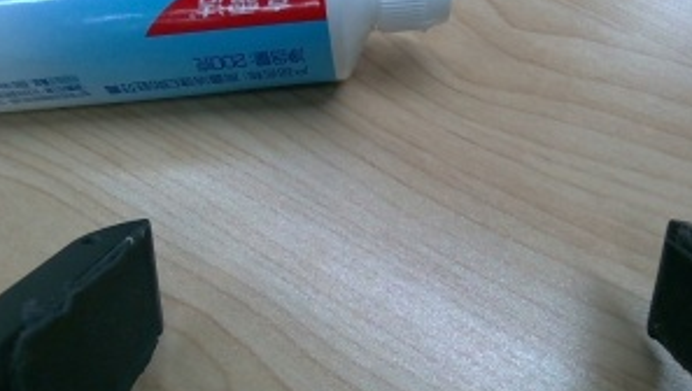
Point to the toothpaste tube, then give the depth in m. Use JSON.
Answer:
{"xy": [122, 8], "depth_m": 0.106}

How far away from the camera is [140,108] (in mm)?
131

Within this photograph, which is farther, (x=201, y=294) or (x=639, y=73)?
(x=639, y=73)

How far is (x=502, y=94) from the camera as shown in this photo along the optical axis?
12.9 centimetres

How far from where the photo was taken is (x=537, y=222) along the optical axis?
111 mm

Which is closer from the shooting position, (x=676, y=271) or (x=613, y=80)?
(x=676, y=271)

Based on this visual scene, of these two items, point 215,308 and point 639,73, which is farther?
point 639,73

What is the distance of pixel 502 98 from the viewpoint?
12.8cm

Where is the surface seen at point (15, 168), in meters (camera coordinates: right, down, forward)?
(-0.080, -0.006, 0.124)

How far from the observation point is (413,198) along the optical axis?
116 mm

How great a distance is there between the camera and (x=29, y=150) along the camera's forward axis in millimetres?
127

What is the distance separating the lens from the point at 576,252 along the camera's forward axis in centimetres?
10.8

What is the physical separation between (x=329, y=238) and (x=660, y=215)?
0.243ft

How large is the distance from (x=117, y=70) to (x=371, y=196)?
6.2 centimetres

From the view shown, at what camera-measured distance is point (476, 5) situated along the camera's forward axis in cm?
14.4

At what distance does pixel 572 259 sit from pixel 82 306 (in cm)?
9.2

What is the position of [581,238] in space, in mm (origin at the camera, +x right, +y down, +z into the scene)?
(51, 9, 109)

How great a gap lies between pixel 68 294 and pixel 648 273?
0.351ft
